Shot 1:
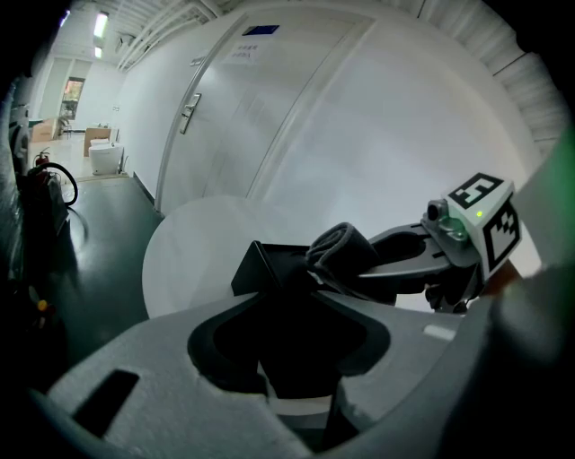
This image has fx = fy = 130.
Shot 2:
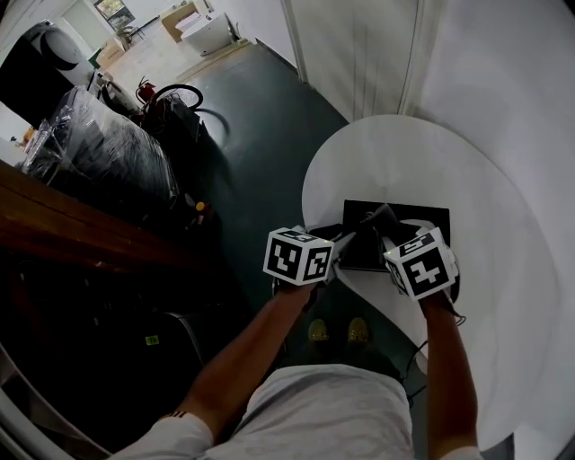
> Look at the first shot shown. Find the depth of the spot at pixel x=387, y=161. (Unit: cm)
about 48.0 cm
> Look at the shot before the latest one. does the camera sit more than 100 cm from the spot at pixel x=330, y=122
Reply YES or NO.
NO
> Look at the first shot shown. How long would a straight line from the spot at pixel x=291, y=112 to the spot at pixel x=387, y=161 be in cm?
about 50.4 cm
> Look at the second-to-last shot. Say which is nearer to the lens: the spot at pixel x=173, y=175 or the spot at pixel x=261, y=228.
the spot at pixel x=261, y=228
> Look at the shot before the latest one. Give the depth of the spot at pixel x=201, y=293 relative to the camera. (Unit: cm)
about 14.3 cm
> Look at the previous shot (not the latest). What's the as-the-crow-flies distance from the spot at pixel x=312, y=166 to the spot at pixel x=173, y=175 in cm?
about 114.6 cm
